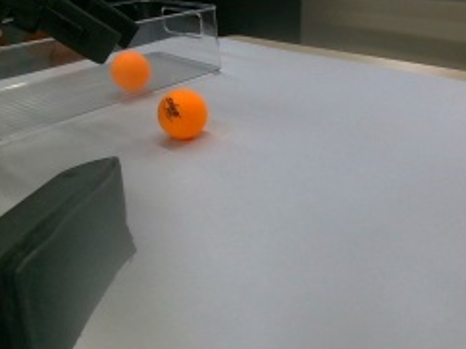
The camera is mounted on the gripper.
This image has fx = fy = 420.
If you stood in front of the camera looking at it, would the box seen at (x=22, y=85) be on your right?
Answer:
yes
Suppose a robot must pull the box seen at (x=22, y=85), not push it, so it lines up with the image centre. Which side of the box seen at (x=22, y=85) should the gripper hold, right or left?
Answer:
right
